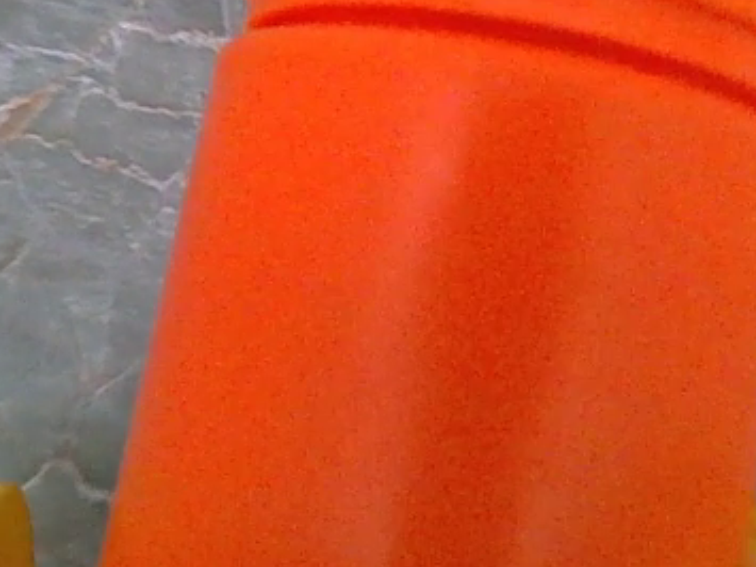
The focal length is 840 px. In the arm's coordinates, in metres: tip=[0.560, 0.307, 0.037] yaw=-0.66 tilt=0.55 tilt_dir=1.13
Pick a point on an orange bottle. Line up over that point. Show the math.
Orange bottle: at (439, 478)
Going straight down, the gripper lands at: (335, 523)
Gap right in the image ≈ 0.012 m
Gap up in the image ≈ 0.013 m
Image right, in the arm's axes = (cos(yaw), sin(yaw)) = (cos(-0.66), sin(-0.66)) = (0.790, -0.613)
Image up, in the arm's axes = (-sin(yaw), cos(yaw)) = (0.613, 0.790)
Move = gap right · image right + gap up · image up = 0.012 · (0.790, -0.613) + 0.013 · (0.613, 0.790) = (0.017, 0.003) m
New position = tip + move = (0.560, 0.307) + (0.017, 0.003) = (0.577, 0.310) m
Length of the move = √(0.017² + 0.003²) = 0.017 m
Lined up before moving (within 0.02 m)? 0.017 < 0.02, so yes
